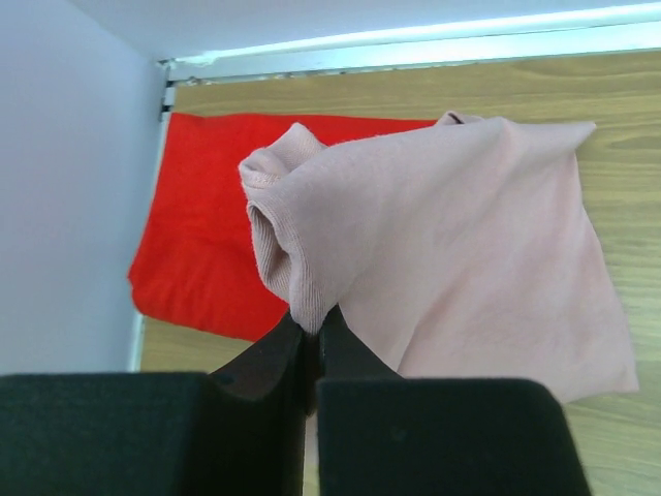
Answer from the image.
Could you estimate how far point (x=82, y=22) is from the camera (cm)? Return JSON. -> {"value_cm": 39.2}
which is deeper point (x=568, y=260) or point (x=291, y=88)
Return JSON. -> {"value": "point (x=291, y=88)"}
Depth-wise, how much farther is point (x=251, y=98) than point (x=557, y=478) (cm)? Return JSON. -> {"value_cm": 38.1}
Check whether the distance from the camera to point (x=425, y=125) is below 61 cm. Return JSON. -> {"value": true}
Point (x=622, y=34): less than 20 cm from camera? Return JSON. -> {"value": false}
